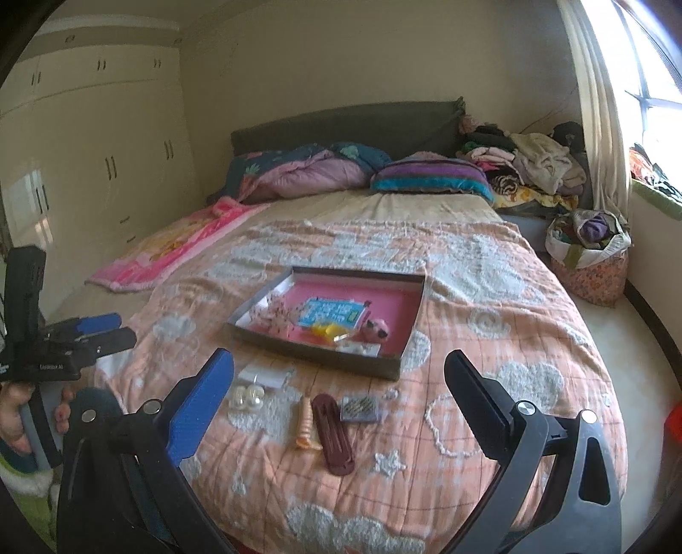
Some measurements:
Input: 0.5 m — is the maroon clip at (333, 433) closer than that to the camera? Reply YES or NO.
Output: YES
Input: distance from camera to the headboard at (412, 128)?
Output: 1.792 m
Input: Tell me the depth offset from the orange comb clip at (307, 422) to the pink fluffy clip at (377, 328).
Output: 0.088 m
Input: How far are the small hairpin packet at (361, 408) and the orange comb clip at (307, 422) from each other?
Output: 0.067 m
